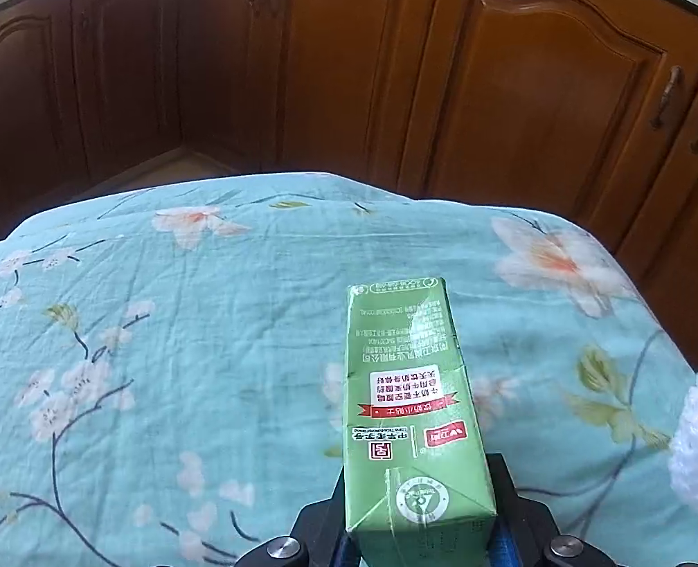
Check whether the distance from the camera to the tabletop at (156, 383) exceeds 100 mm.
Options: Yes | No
Yes
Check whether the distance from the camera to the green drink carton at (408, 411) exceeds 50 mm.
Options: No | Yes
Yes
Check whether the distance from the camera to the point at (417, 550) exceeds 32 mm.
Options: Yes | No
Yes
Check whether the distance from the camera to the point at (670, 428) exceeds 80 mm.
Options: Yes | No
Yes
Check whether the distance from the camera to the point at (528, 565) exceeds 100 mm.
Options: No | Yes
No
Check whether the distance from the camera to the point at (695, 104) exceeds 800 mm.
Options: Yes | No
No
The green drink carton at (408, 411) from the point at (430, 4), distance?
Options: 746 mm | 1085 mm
746 mm
